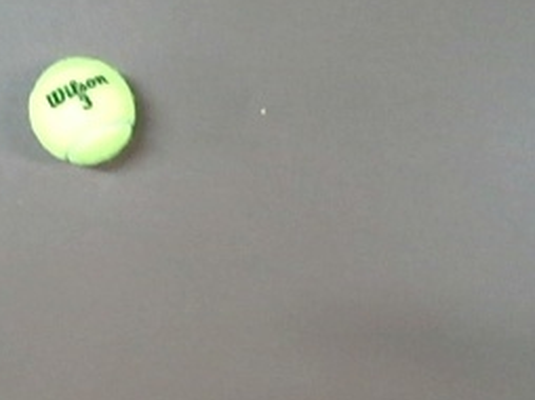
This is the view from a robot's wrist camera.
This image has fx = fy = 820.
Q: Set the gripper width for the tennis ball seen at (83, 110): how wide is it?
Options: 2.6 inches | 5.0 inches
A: 2.6 inches
